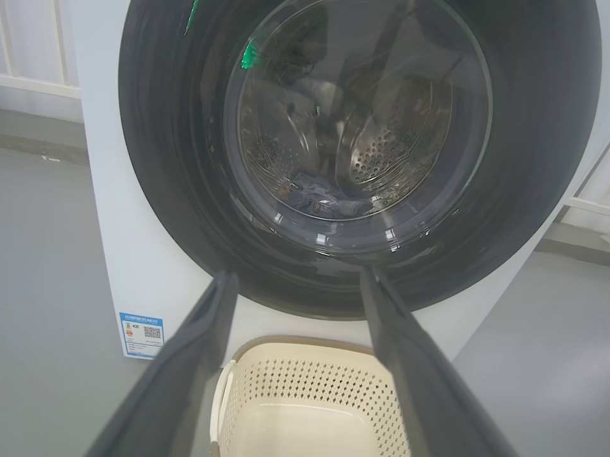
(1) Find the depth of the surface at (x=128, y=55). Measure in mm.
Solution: It's 296 mm away.
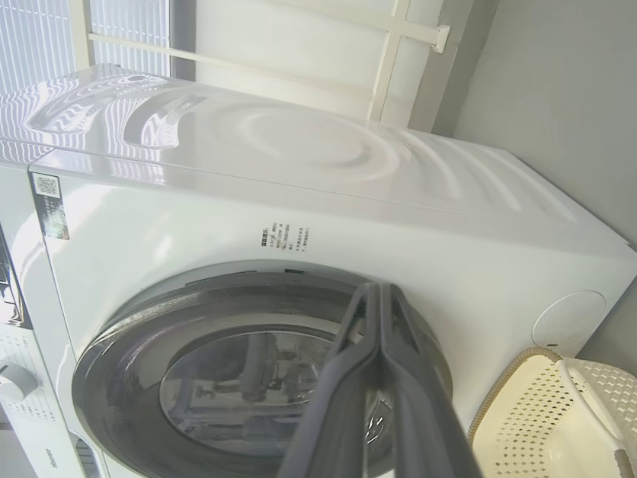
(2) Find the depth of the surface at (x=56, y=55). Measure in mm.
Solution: It's 1277 mm away.
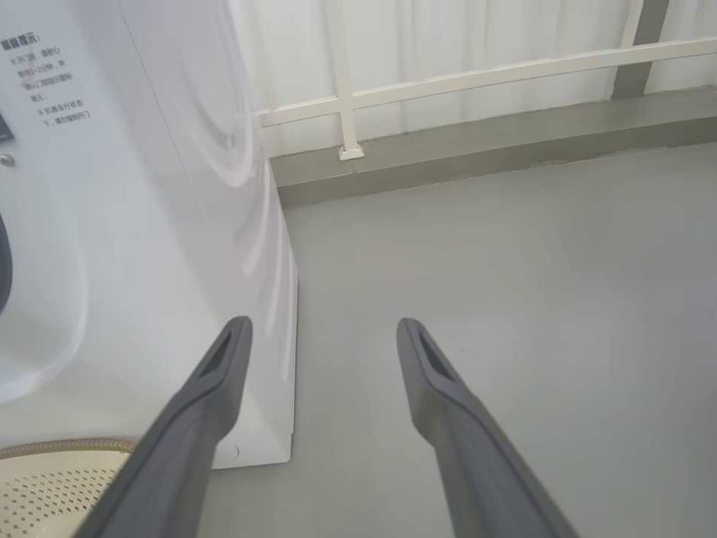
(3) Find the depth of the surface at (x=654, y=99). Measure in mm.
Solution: It's 1297 mm away.
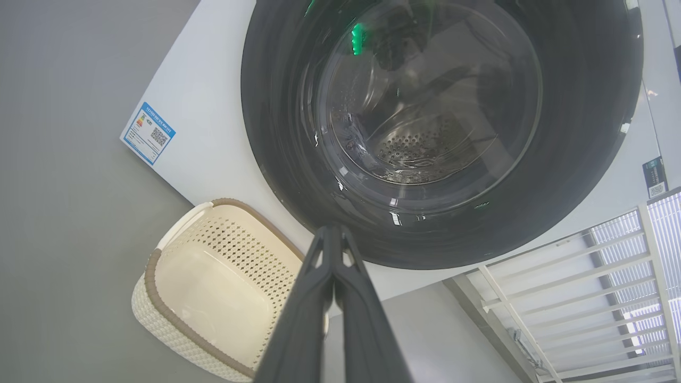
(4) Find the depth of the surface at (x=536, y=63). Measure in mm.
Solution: It's 297 mm away.
